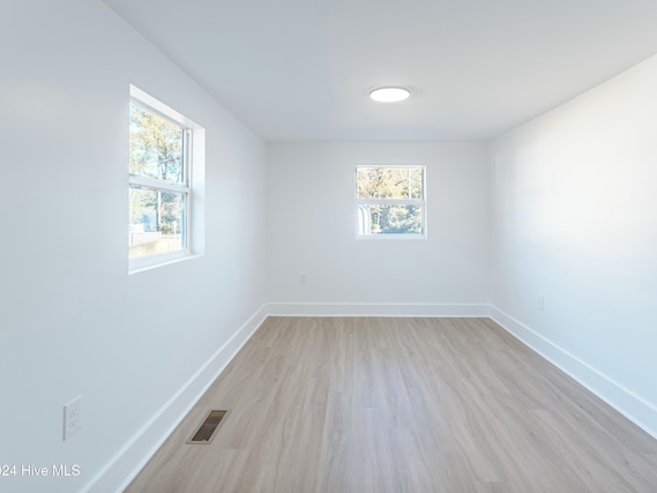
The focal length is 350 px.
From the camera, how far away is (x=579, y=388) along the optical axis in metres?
2.51

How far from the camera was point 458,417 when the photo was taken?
85.4 inches

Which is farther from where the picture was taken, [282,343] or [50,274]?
[282,343]

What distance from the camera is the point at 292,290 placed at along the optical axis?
15.1 feet

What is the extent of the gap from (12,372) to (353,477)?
1.43 metres

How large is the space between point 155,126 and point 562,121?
10.3ft

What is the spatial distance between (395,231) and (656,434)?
10.3ft

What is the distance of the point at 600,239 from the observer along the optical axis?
2442mm

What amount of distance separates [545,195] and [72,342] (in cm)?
358

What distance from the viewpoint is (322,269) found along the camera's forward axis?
4.57 metres

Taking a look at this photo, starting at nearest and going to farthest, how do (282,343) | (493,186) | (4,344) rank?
(4,344) → (282,343) → (493,186)

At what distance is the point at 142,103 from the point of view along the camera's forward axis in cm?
206

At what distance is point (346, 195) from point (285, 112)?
156cm

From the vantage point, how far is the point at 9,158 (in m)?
1.17

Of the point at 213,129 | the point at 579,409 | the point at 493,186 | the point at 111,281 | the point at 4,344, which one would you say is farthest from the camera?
the point at 493,186

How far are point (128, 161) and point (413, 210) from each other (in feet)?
11.5

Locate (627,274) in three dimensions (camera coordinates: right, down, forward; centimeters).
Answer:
(195, 18, 221)

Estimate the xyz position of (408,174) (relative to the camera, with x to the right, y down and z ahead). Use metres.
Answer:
(1.05, -0.94, 4.58)

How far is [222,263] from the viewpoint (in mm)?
3106

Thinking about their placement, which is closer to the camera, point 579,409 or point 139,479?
point 139,479

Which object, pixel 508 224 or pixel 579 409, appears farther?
pixel 508 224

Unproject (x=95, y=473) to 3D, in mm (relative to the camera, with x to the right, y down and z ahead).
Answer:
(-979, 958, 1530)

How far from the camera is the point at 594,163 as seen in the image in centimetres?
251
